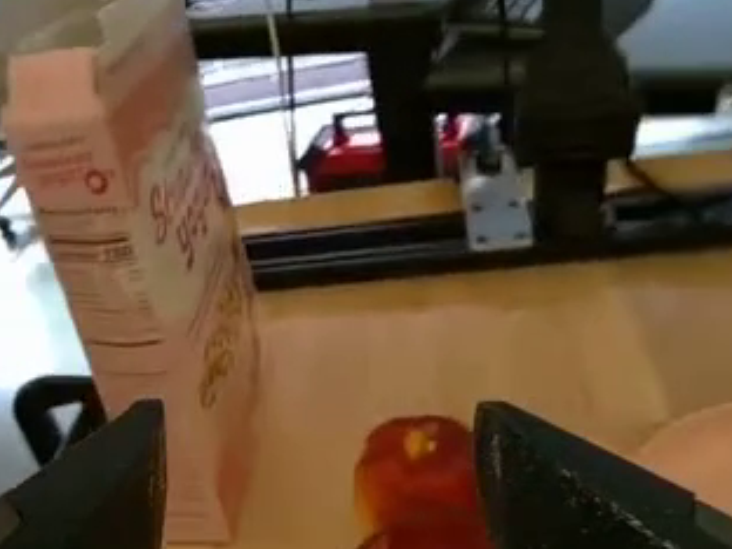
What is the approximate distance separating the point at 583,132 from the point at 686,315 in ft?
0.500

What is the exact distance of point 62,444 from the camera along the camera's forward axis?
536 millimetres

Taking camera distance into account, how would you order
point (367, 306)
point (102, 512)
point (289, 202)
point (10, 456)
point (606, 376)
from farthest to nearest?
point (10, 456)
point (289, 202)
point (367, 306)
point (606, 376)
point (102, 512)

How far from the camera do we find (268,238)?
2.340 feet

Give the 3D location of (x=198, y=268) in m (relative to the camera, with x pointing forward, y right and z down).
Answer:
(0.400, -0.091, -0.003)

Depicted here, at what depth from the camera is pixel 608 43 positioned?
59.6 centimetres

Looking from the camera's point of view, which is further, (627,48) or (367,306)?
(627,48)

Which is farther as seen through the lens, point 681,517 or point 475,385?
point 475,385

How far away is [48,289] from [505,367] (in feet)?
7.290

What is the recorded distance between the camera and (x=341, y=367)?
58.0 cm

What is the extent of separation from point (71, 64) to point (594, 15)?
422 millimetres

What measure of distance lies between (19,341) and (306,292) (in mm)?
1845

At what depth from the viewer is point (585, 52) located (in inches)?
23.43

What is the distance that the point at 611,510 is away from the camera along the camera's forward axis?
7.6 centimetres

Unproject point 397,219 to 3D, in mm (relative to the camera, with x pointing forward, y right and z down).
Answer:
(720, 26, -51)

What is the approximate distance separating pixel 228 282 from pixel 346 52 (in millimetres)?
559

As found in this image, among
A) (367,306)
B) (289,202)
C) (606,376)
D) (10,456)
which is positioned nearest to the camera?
(606,376)

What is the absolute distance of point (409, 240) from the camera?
694mm

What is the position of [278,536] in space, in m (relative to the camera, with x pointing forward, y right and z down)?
(0.452, -0.054, 0.159)

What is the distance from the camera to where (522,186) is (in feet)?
2.394

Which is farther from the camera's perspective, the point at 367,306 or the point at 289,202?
the point at 289,202

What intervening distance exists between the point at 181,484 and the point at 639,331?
34.4 centimetres

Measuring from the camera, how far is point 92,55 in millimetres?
293
